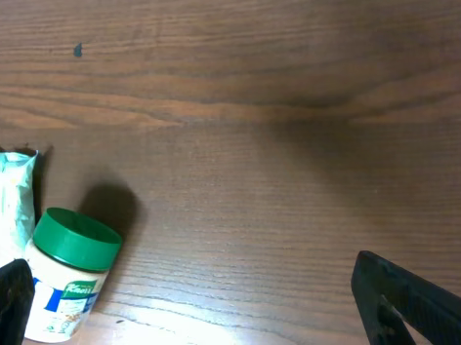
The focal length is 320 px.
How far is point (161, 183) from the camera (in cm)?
28.4
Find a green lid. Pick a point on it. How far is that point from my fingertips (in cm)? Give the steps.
Where the fingertips would meet: pixel (185, 284), depth ≈ 9.5 cm
Green lid: pixel (73, 237), depth ≈ 22.5 cm
Ahead = object depth - fingertip depth = 22.5 - 9.5 = 13.0 cm
Right of the fingertips ≈ -8.0 cm
Down from the fingertips ≈ 1.5 cm
Total distance = √(ahead² + right² + down²) = √(13.0² + (-8.0)² + 1.5²) = 15.3 cm
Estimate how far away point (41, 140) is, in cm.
31.8
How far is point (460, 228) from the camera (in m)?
0.231
